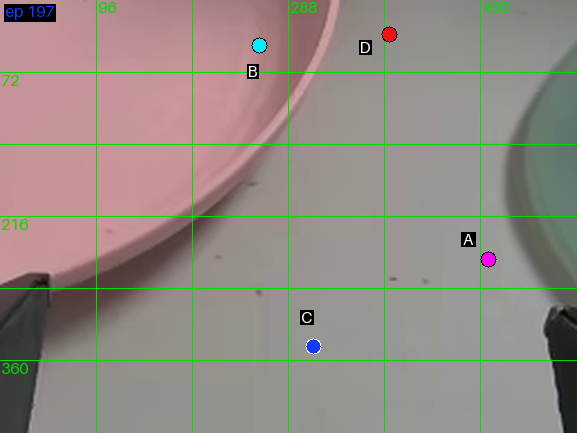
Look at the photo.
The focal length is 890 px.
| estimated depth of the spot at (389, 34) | 0.26 meters |
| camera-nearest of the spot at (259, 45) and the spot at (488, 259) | The spot at (488, 259) |
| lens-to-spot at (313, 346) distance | 0.21 meters |
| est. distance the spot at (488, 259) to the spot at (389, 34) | 0.08 meters |
